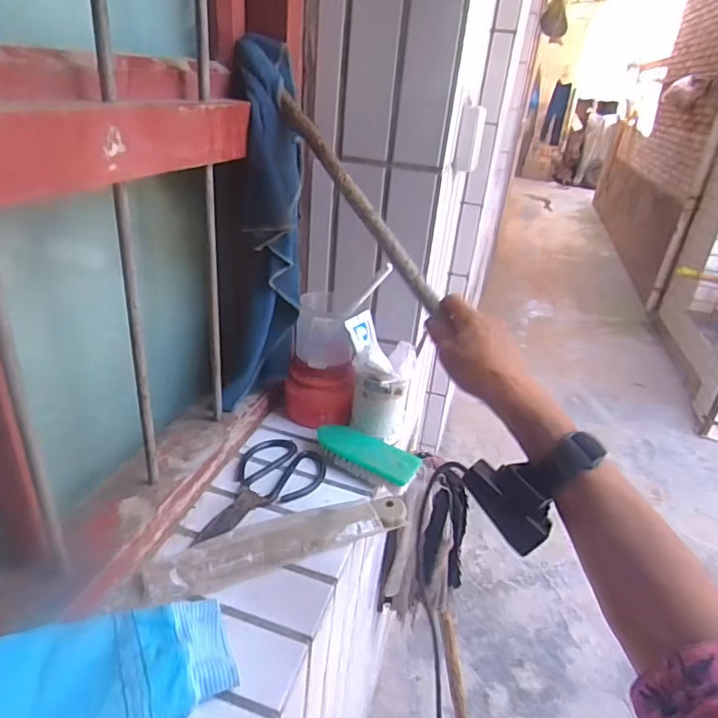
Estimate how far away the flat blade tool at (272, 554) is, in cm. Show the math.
Opposite edges: (143, 590), (401, 497)
Physical size parallel to the image plane ≈ 28.8 cm
Size in the image = √((401 - 143)² + (590 - 497)²) = 274 px
Focal length ≈ 540 px
Distance = focal length · physical size / size in the image = 540 · 28.8 / 274 = 56.8 cm
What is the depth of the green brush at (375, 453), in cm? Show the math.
Opposite edges: (316, 433), (416, 475)
Physical size parallel to the image plane ≈ 13.8 cm
Size in the image = √((416 - 316)² + (475 - 433)²) = 108 px
Distance = focal length · physical size / size in the image = 540 · 13.8 / 108 = 69.0 cm
